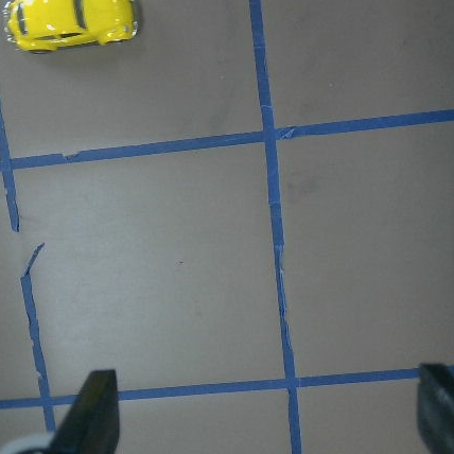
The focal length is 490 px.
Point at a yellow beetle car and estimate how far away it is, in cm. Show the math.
Location: (48, 21)
Edges: (4, 28), (133, 9)
Size in the image = sqrt((133 - 4)^2 + (28 - 9)^2) = 130 px
True size ≈ 11.2 cm
Depth = focal length * true size / size in the image = 490 * 11.2 / 130 = 42.2 cm
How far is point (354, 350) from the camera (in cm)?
47.3
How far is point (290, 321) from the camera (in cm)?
47.2
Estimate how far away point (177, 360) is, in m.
0.484
